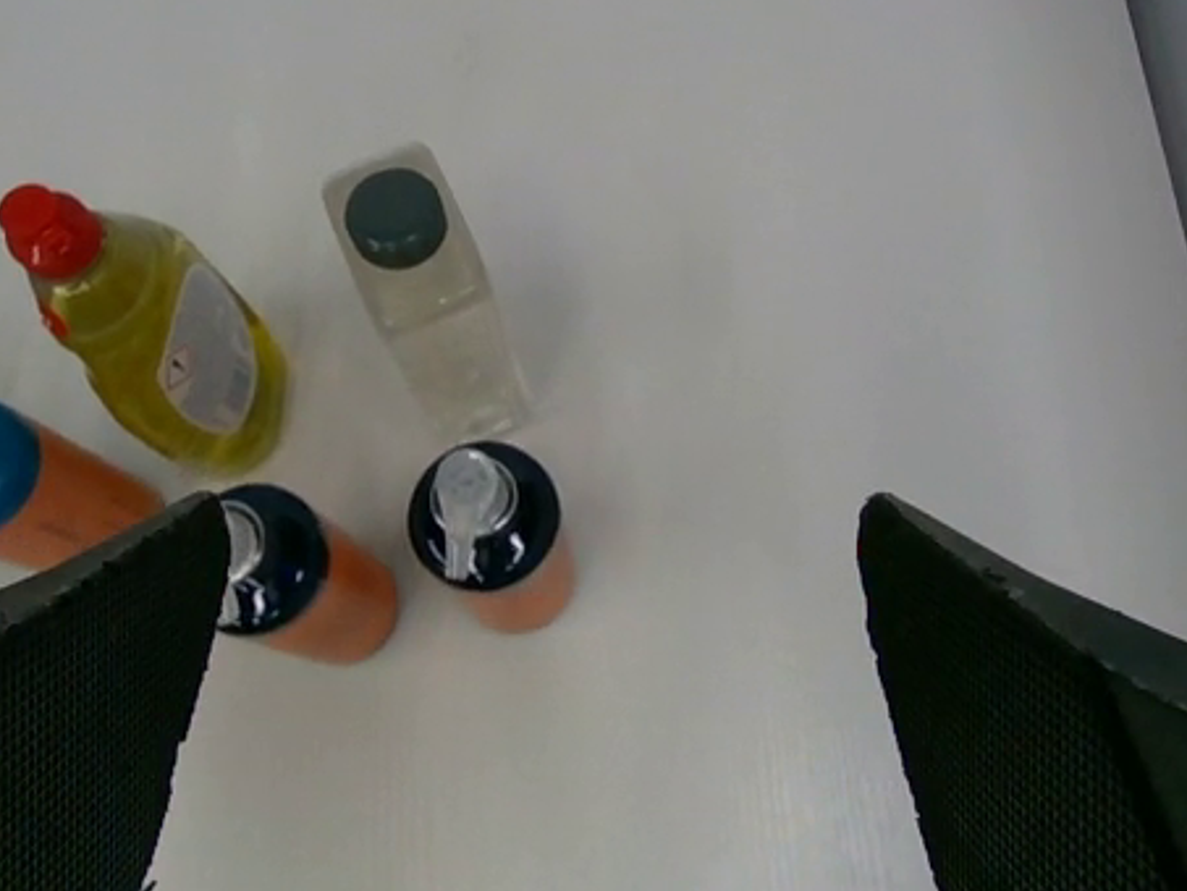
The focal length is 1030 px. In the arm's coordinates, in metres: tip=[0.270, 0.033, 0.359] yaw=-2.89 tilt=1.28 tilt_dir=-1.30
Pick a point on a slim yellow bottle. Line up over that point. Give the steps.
Slim yellow bottle: at (182, 357)
Going straight down, the gripper lands at: (592, 708)
Offset right in the picture ≈ -0.166 m
Offset up in the picture ≈ 0.130 m
Picture right, in the arm's axes = (cos(yaw), sin(yaw)) = (cos(-2.89), sin(-2.89)) = (-0.969, -0.249)
Picture up, in the arm's axes = (-sin(yaw), cos(yaw)) = (0.249, -0.969)
Move = offset right * picture right + offset up * picture up = -0.166 * (-0.969, -0.249) + 0.130 * (0.249, -0.969) = (0.193, -0.085) m
New position = tip + move = (0.270, 0.033) + (0.193, -0.085) = (0.463, -0.052) m
Distance to move = sqrt(0.193^2 + (-0.085)^2) = 0.211 m
Lined up before moving (within 0.02 m)? 0.211 >= 0.02, so no
